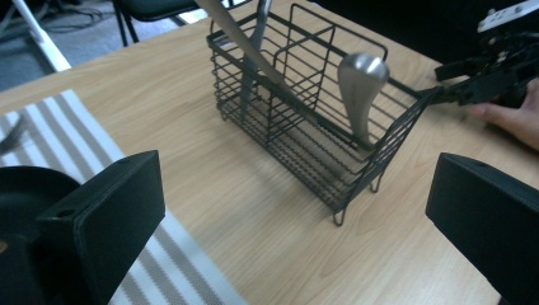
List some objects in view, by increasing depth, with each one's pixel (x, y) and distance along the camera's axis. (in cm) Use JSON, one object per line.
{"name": "black pan", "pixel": [26, 192], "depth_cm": 27.9}
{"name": "metal utensil", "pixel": [262, 26], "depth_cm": 30.2}
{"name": "striped cloth placemat", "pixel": [60, 134], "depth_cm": 34.7}
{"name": "black wire basket", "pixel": [310, 134], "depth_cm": 36.4}

